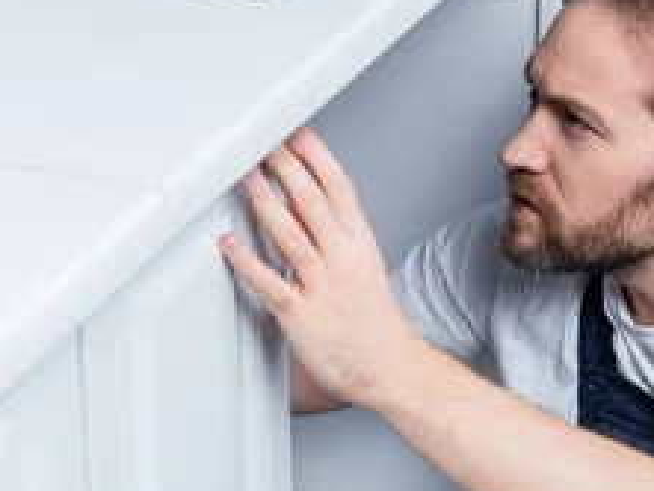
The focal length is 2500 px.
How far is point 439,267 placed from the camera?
6.42ft

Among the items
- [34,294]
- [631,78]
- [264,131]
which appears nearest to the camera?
[34,294]

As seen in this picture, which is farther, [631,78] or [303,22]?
[631,78]

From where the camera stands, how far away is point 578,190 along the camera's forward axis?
176cm

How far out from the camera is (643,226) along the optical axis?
1760 mm

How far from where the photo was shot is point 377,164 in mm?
2089

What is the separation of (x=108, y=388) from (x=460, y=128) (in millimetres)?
779

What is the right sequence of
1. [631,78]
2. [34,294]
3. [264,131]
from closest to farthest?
[34,294] < [264,131] < [631,78]

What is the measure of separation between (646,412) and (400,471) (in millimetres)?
417

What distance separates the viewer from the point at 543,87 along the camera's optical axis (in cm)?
177

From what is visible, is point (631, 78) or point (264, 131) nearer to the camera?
point (264, 131)

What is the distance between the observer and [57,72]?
1.39m

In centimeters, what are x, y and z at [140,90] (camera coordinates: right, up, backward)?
(-10, 8, -136)

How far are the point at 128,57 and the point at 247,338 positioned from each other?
0.19 m

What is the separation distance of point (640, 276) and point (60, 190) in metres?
0.70

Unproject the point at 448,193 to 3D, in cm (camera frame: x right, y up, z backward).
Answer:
(10, 4, -207)

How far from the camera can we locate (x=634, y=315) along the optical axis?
186cm

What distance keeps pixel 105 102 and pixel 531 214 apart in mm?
515

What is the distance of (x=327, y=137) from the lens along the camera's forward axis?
6.90ft

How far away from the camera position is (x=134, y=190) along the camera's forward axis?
1.24 metres

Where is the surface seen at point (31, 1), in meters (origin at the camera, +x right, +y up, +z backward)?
(-0.18, 0.15, -1.50)

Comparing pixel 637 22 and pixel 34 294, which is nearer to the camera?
pixel 34 294

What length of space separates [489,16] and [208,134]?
742 mm
